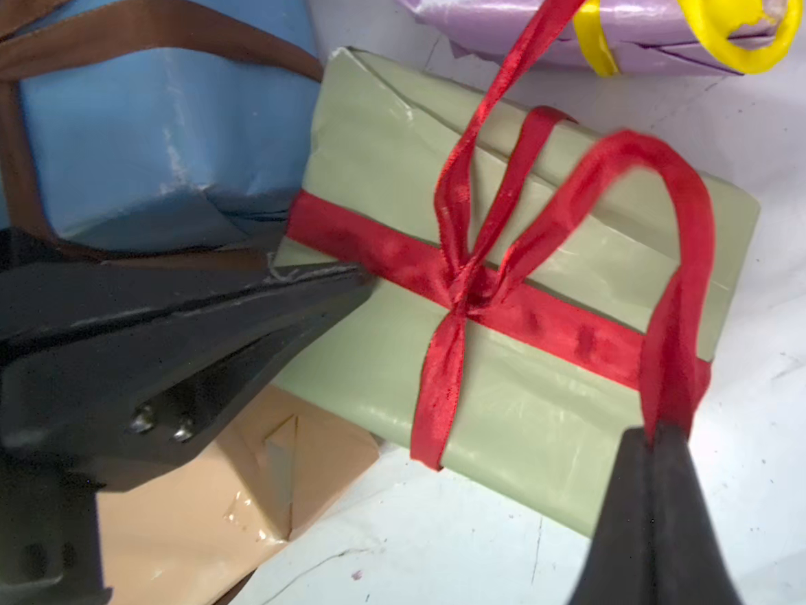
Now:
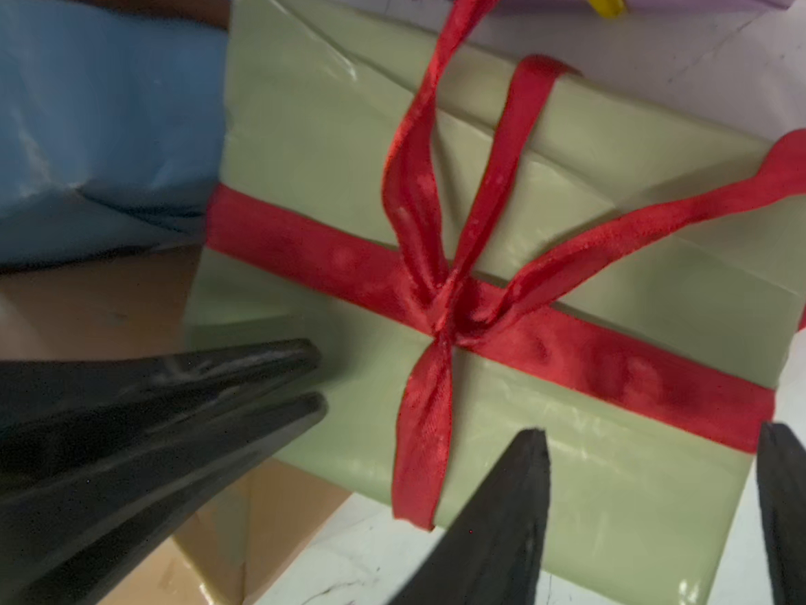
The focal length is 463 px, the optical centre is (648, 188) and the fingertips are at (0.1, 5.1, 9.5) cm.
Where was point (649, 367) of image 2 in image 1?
[617, 341]
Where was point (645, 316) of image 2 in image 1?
[615, 302]
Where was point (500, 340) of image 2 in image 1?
[502, 314]
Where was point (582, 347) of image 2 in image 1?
[566, 323]
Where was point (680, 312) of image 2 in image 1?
[641, 301]
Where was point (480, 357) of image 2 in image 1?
[486, 327]
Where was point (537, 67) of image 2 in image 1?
[543, 115]
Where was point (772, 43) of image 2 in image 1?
[732, 100]
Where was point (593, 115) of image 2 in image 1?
[580, 151]
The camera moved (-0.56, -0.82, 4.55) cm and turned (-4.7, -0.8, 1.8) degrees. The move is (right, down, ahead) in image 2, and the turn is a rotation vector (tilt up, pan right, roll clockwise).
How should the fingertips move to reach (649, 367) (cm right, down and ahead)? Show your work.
In image 1: (617, 341)
Lens distortion: small
Corrected for the turn = (617, 341) rotated by (4.7, 0.8, -1.8) degrees = (628, 301)
Shift in y = 301 - 367 = -66 px
Pixels from centre = 301 - 188 = 113 px
Depth = (focal length * move down - pixels from centre * move ahead) / shift = (463 * (-0.82) - 113 * 4.55) / (-66) = (-379.66 - 514.15) / (-66) = -893.81 / (-66) = 13.5 cm
Right of the camera ≈ 0.0 cm
Down from the camera ≈ 4.9 cm
Offset = (right, down, depth) - fingertips = (0.0, 4.9, 13.5) - (0.1, 5.1, 9.5) = (-0.1, -0.2, 4.0) cm
Between the fingers? no
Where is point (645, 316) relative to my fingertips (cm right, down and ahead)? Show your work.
In image 1: (615, 302)
Lens distortion: small
Corrected for the turn = (615, 302) rotated by (4.7, 0.8, -1.8) degrees = (625, 263)
Shift in y = 263 - 316 = -53 px
Pixels from centre = 263 - 188 = 75 px
Depth = (focal length * move down - pixels from centre * move ahead) / shift = (463 * (-0.82) - 75 * 4.55) / (-53) = (-379.66 - 341.25) / (-53) = -720.91 / (-53) = 13.6 cm
Right of the camera ≈ -0.1 cm
Down from the camera ≈ 3.5 cm
Offset = (right, down, depth) - fingertips = (-0.1, 3.5, 13.6) - (0.1, 5.1, 9.5) = (-0.2, -1.6, 4.1) cm
Between the fingers? no
